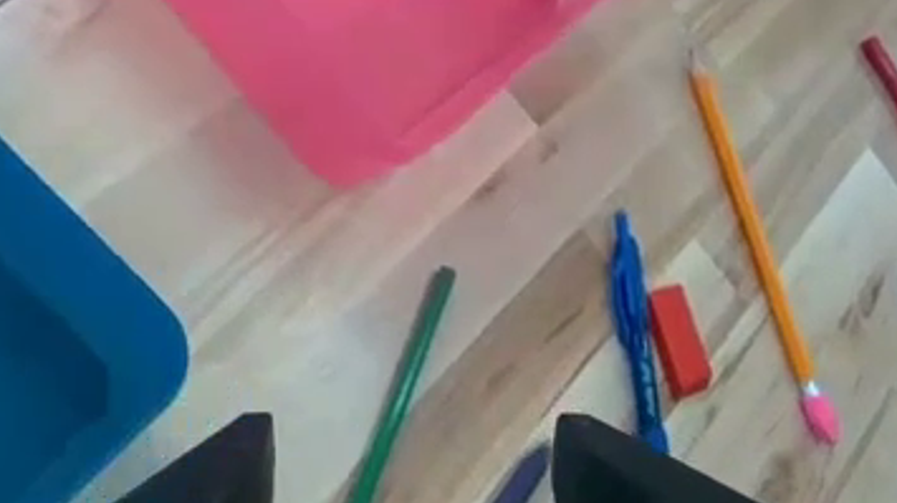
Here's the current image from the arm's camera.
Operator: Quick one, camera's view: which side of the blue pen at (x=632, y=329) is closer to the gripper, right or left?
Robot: Left.
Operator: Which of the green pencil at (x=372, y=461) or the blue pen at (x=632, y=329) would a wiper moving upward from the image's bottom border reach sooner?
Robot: The green pencil.
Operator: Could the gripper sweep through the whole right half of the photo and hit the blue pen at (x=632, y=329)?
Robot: Yes.
